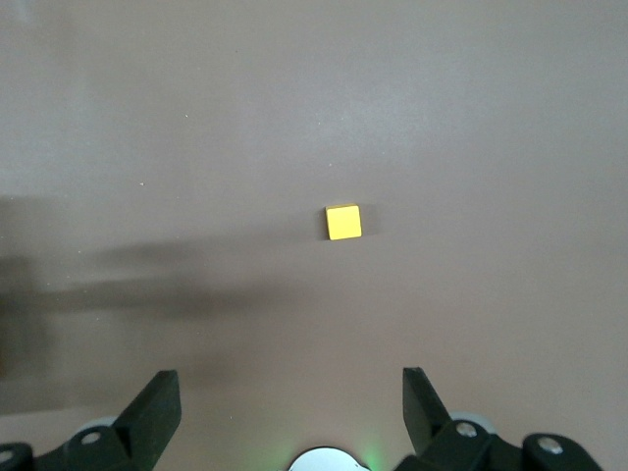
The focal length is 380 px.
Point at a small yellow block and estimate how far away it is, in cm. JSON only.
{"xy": [343, 225], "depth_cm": 61.4}
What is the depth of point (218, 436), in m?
0.720
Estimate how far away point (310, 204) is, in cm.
64.0
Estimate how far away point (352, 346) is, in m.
0.688
